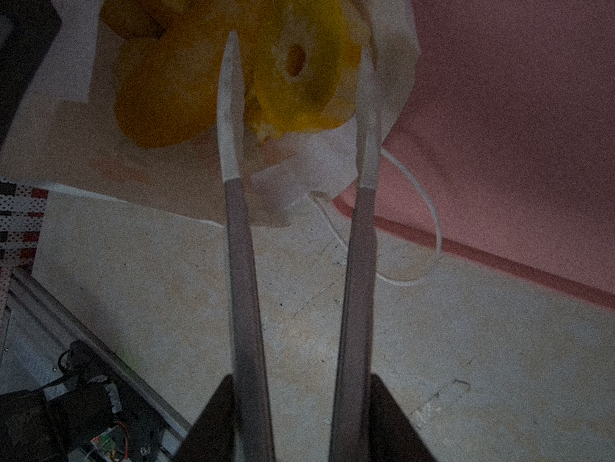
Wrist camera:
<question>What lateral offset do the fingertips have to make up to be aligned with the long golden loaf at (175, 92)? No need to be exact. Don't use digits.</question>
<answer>left by six centimetres</answer>
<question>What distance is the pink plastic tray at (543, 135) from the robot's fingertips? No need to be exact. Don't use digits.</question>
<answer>twenty-three centimetres</answer>
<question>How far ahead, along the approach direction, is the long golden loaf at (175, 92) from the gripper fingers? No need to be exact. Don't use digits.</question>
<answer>eleven centimetres</answer>
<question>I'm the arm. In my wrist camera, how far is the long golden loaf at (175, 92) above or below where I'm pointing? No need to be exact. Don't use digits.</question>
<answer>up by eight centimetres</answer>
